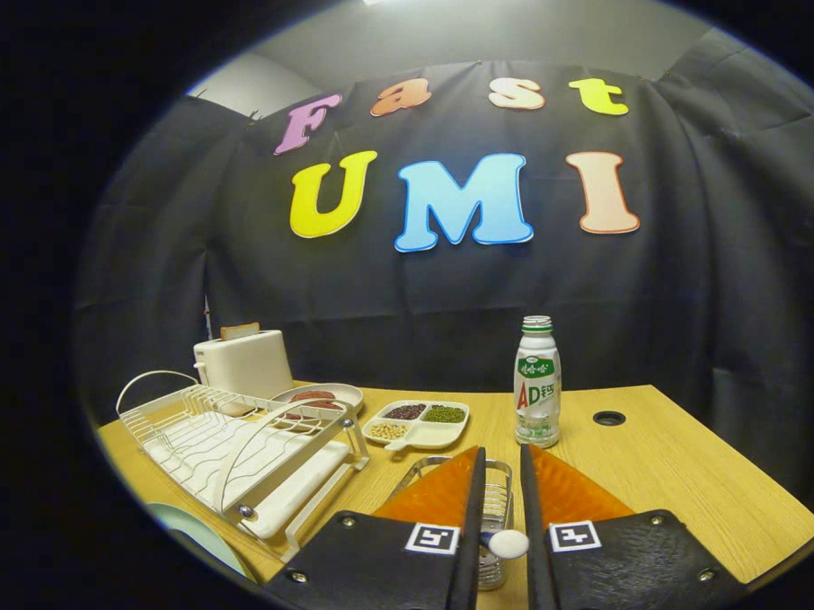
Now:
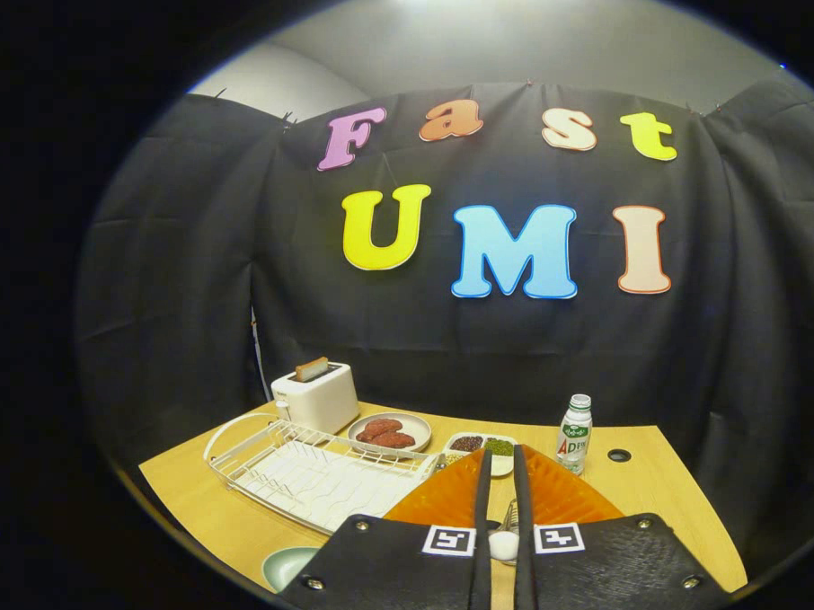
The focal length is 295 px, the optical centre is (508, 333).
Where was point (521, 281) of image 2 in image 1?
[470, 228]
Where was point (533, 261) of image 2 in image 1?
[481, 207]
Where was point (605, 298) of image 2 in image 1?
[566, 242]
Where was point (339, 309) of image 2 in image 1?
[283, 282]
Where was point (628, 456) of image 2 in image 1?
[621, 419]
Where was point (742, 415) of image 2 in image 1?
[752, 365]
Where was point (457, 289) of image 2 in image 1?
[401, 244]
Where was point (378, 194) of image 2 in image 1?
[327, 165]
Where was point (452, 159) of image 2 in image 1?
[400, 127]
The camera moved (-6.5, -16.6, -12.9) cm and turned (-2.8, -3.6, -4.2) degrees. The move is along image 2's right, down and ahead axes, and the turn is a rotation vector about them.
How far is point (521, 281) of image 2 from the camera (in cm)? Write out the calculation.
In image 1: (470, 228)
Lens distortion: too large to triangulate
Estimated depth: about 80.1 cm
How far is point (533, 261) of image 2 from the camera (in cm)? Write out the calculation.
In image 1: (481, 207)
Lens distortion: too large to triangulate
Estimated depth: about 78.8 cm
